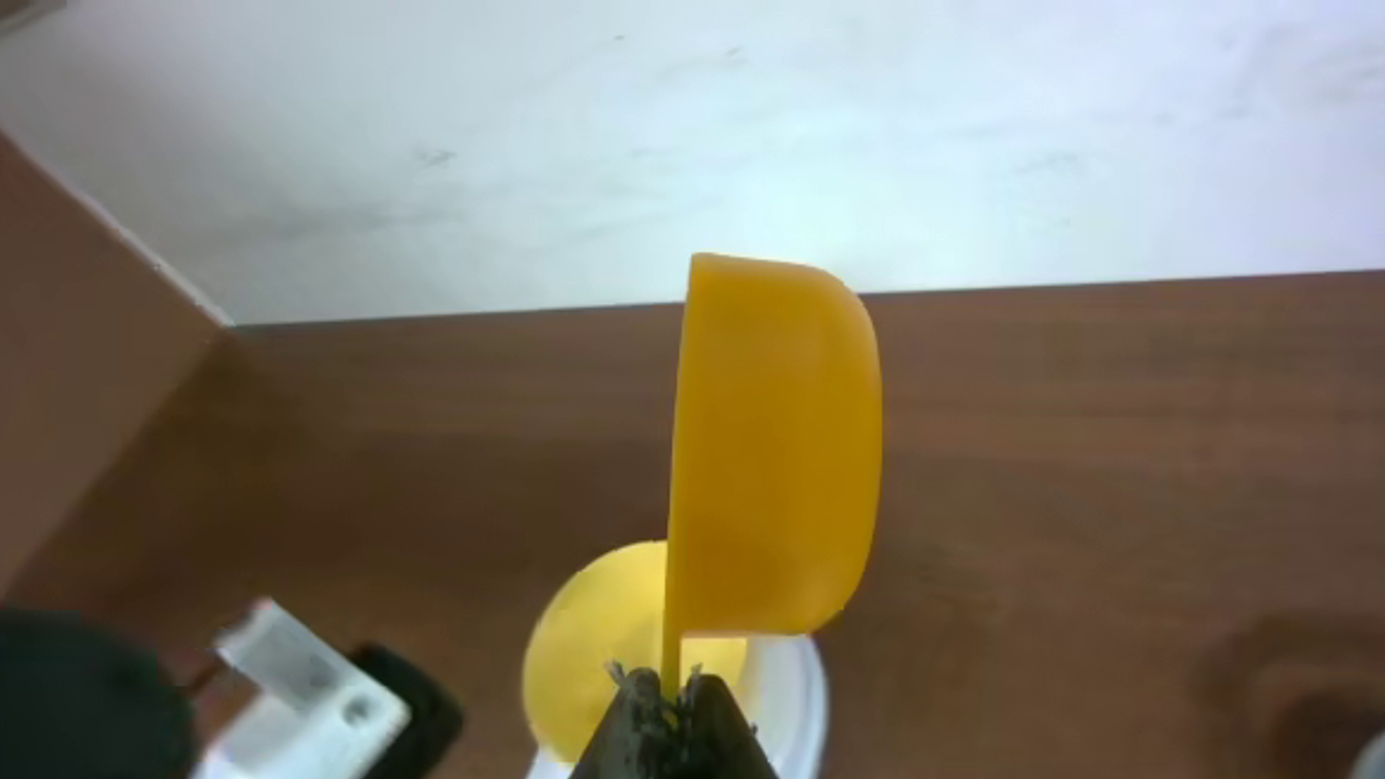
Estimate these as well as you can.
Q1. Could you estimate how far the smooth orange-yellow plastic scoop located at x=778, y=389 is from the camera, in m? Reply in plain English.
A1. The smooth orange-yellow plastic scoop located at x=778, y=389 is at a depth of 0.101 metres.

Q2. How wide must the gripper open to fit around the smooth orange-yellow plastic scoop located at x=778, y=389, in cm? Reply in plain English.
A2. From the image, the width of the smooth orange-yellow plastic scoop located at x=778, y=389 is estimated at 2.8 centimetres.

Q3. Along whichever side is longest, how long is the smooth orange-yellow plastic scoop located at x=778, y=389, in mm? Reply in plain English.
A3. The span of the smooth orange-yellow plastic scoop located at x=778, y=389 along its longest direction is 51 millimetres.

